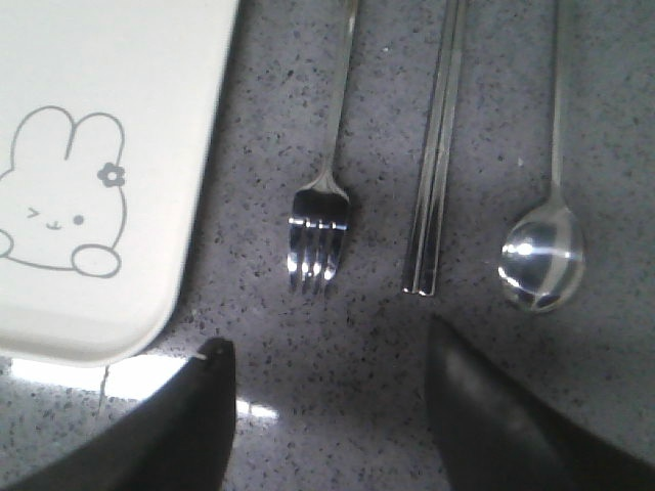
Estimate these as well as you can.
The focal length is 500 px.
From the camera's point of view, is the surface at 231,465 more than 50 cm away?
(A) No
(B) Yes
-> A
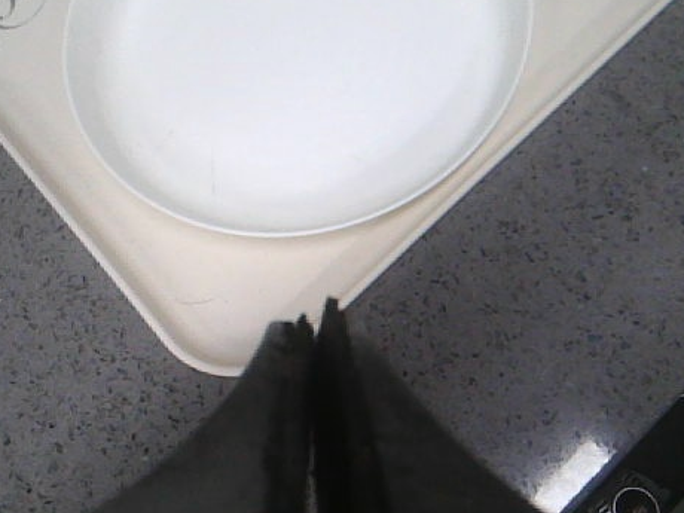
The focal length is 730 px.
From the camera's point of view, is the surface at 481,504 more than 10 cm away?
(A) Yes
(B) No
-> B
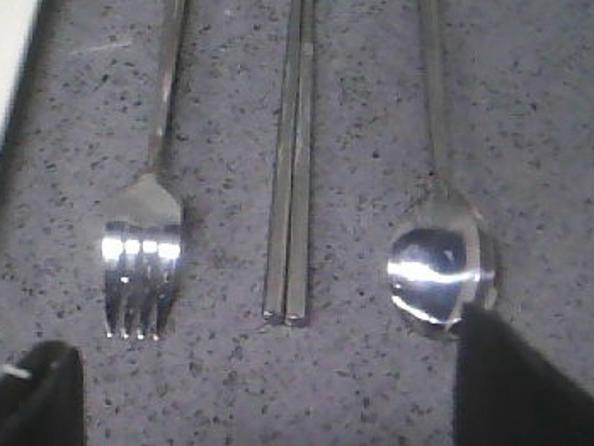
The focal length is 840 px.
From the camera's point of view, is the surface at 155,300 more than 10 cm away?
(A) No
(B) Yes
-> B
